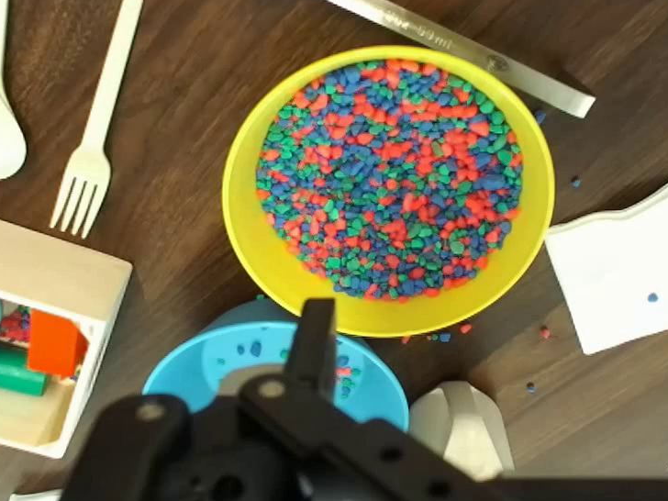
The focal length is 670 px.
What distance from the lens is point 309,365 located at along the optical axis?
0.13m

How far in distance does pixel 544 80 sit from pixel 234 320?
0.23 m

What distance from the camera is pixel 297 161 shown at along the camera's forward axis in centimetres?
37.7

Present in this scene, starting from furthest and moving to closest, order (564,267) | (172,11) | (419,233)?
(564,267), (419,233), (172,11)

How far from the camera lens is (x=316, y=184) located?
38.9cm

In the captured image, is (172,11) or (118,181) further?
(118,181)

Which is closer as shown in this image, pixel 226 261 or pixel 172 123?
pixel 172 123

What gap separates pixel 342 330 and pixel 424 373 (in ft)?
0.45

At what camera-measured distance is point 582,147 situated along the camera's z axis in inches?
15.88

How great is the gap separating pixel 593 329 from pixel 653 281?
0.06 metres

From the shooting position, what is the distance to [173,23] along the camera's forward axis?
0.37m

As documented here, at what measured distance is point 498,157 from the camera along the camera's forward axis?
363 millimetres

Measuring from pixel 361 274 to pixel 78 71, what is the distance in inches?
7.74

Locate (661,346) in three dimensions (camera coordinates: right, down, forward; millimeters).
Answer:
(248, 73, 492)

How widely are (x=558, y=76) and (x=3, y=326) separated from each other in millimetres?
390

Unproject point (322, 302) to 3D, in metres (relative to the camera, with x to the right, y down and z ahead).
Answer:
(-0.002, 0.012, 0.152)

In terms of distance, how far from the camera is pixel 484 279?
0.39 metres

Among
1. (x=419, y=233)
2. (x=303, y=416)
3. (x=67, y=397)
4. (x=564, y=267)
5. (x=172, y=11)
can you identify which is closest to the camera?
(x=303, y=416)

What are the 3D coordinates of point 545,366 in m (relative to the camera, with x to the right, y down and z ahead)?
(0.163, 0.090, 0.507)

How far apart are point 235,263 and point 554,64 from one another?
23.9 centimetres

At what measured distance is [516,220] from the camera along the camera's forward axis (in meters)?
0.38

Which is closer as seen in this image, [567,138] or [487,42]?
[487,42]

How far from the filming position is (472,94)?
13.48 inches
